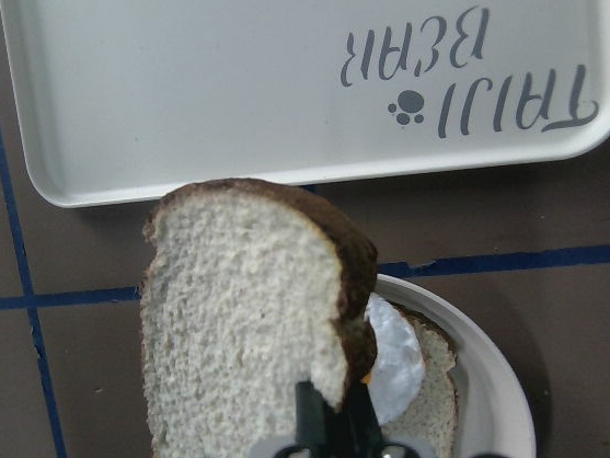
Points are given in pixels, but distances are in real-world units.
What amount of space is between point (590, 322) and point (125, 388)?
12.37 inches

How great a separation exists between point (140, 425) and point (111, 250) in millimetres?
134

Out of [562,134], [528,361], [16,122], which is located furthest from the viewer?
[16,122]

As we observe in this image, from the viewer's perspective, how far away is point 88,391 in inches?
15.34

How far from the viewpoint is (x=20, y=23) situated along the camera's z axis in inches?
14.08

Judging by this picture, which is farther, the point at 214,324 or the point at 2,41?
the point at 2,41

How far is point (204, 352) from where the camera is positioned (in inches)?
7.05

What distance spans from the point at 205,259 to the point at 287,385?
0.049 metres

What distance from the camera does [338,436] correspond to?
0.452ft

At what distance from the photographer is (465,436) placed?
29.7cm

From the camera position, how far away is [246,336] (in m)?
0.166

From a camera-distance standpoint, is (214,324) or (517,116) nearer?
(214,324)

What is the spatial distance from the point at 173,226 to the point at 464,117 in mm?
181

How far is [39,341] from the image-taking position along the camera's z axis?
397 millimetres

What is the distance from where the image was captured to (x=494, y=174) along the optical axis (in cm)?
28.4

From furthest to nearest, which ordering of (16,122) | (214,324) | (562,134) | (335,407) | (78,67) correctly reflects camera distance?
(16,122), (78,67), (562,134), (214,324), (335,407)

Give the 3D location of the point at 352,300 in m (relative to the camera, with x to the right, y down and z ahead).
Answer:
(0.013, 0.020, 0.144)

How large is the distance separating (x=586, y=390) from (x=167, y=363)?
231mm

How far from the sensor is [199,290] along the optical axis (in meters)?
0.176

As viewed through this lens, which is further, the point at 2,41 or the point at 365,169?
the point at 2,41

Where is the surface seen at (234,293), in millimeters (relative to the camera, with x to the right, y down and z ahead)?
(-23, 21, 166)

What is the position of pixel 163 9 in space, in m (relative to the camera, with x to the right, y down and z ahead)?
(-0.091, -0.142, 0.327)

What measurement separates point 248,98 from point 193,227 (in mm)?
167
